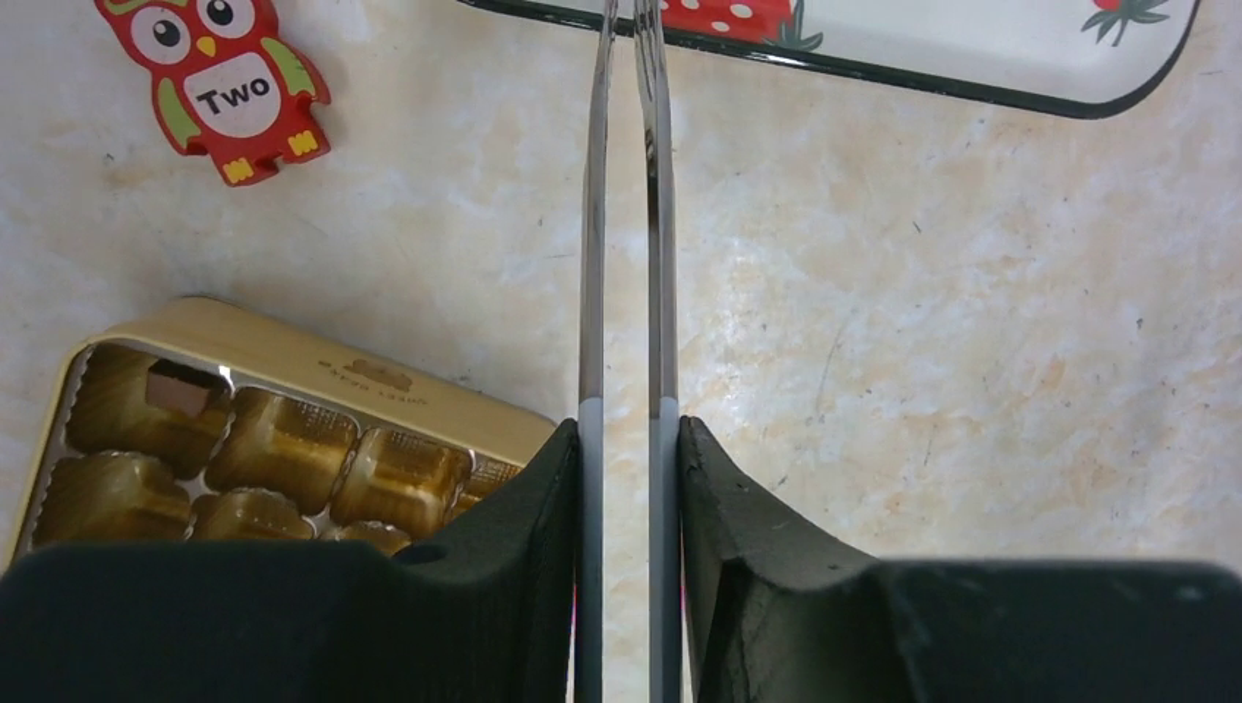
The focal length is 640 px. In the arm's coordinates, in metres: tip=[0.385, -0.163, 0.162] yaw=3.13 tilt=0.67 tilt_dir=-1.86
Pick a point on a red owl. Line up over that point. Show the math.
Red owl: at (239, 87)
Where the gripper would land: (565, 322)
Offset right in the picture: about -0.115 m
Offset up in the picture: about 0.093 m
Picture right, in the arm's axes = (cos(yaw), sin(yaw)) = (cos(3.13), sin(3.13)) = (-1.000, 0.012)
Picture up, in the arm's axes = (-sin(yaw), cos(yaw)) = (-0.012, -1.000)
Move = offset right * picture right + offset up * picture up = -0.115 * (-1.000, 0.012) + 0.093 * (-0.012, -1.000) = (0.114, -0.094) m
New position = tip + move = (0.385, -0.163) + (0.114, -0.094) = (0.499, -0.257) m
Length of the move = sqrt(0.114^2 + (-0.094)^2) = 0.148 m
Lined up to begin with (within 0.02 m)? 0.148 >= 0.02, so no
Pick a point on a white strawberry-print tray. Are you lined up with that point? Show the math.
White strawberry-print tray: at (1066, 57)
Where the gripper would land: (565, 322)
Offset right in the picture: about 0.235 m
Offset up in the picture: about 0.120 m
Picture right, in the arm's axes = (cos(yaw), sin(yaw)) = (cos(3.13), sin(3.13)) = (-1.000, 0.012)
Picture up, in the arm's axes = (-sin(yaw), cos(yaw)) = (-0.012, -1.000)
Move = offset right * picture right + offset up * picture up = 0.235 * (-1.000, 0.012) + 0.120 * (-0.012, -1.000) = (-0.236, -0.117) m
New position = tip + move = (0.385, -0.163) + (-0.236, -0.117) = (0.149, -0.280) m
Length of the move = sqrt((-0.236)^2 + (-0.117)^2) = 0.263 m
Lined up (within 0.02 m)? 0.263 >= 0.02, so no
